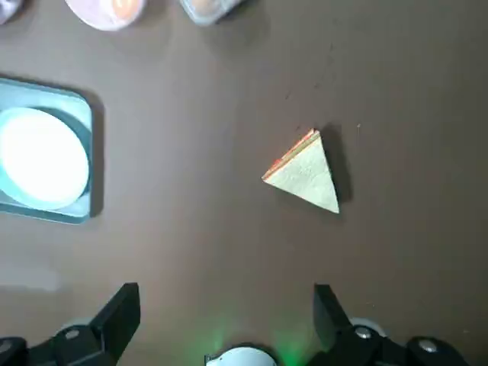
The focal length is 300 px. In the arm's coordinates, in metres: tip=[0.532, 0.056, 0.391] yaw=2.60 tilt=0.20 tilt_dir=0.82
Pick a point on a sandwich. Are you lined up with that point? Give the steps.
Sandwich: at (305, 171)
Spot straight below the gripper: (250, 148)
Error right in the picture ~ 0.092 m
Error up in the picture ~ -0.030 m
Picture right, in the arm's axes = (cos(yaw), sin(yaw)) = (cos(2.60), sin(2.60)) = (-0.857, 0.516)
Picture up, in the arm's axes = (-sin(yaw), cos(yaw)) = (-0.516, -0.857)
Move = error right * picture right + error up * picture up = 0.092 * (-0.857, 0.516) + (-0.030) * (-0.516, -0.857) = (-0.063, 0.073) m
New position = tip + move = (0.532, 0.056) + (-0.063, 0.073) = (0.469, 0.129) m
Distance to move = sqrt((-0.063)**2 + 0.073**2) = 0.096 m
Lined up (within 0.02 m)? 0.096 >= 0.02, so no
